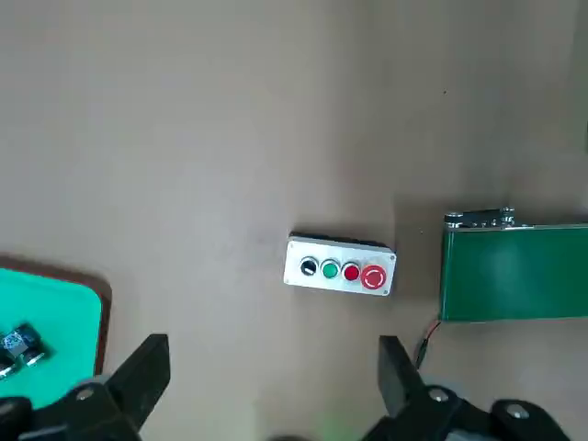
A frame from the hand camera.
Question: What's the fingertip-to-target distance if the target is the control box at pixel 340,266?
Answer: It's 407 mm.

